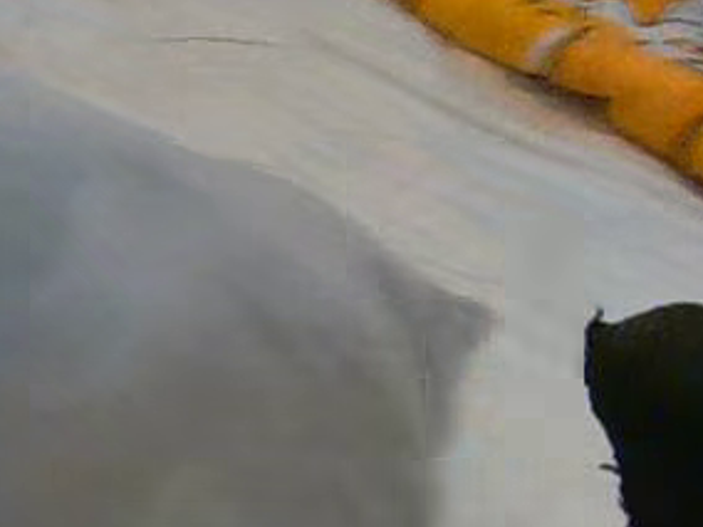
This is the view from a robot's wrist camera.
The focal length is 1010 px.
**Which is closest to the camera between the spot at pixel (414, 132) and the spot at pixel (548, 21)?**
Looks like the spot at pixel (414, 132).

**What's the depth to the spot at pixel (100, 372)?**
The spot at pixel (100, 372) sits about 196mm away.

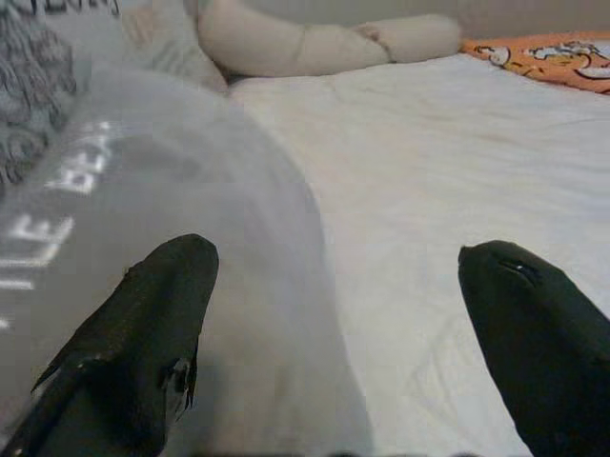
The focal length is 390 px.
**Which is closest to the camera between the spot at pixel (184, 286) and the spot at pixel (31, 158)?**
Looks like the spot at pixel (184, 286).

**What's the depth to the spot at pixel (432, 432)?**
The spot at pixel (432, 432) sits about 270mm away.

